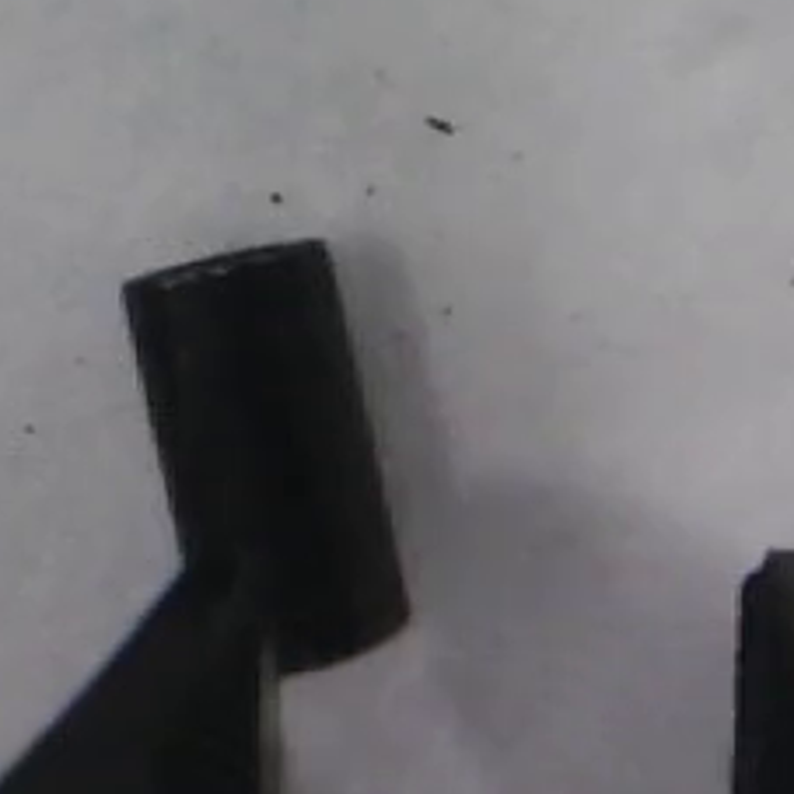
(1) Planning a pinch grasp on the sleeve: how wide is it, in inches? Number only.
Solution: 0.7
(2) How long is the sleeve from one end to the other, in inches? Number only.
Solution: 1.4
